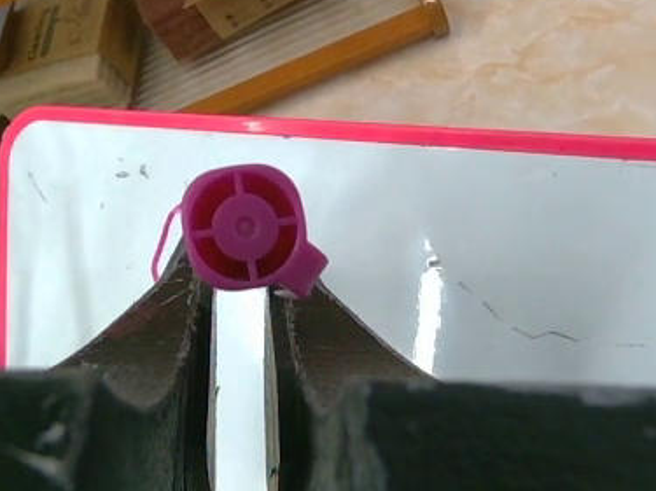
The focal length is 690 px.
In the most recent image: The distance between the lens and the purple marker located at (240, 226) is 98 mm.
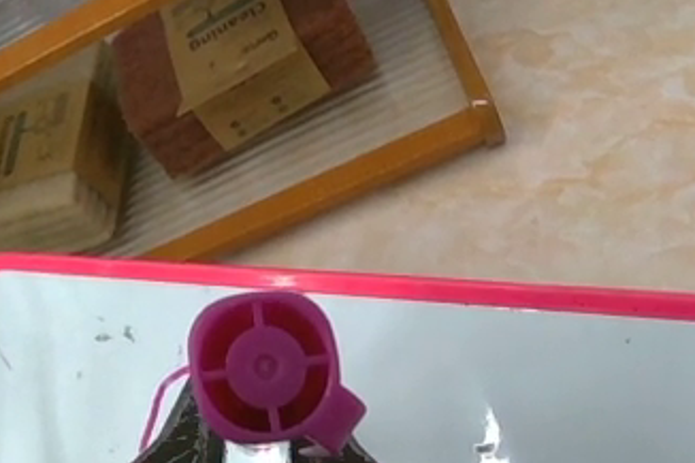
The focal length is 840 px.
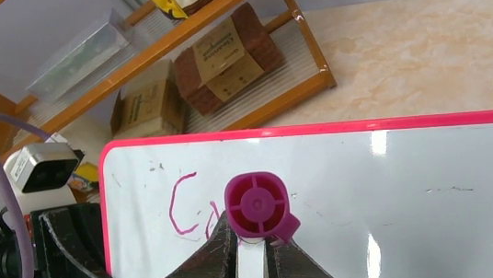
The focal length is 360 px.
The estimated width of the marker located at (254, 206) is 18 mm.
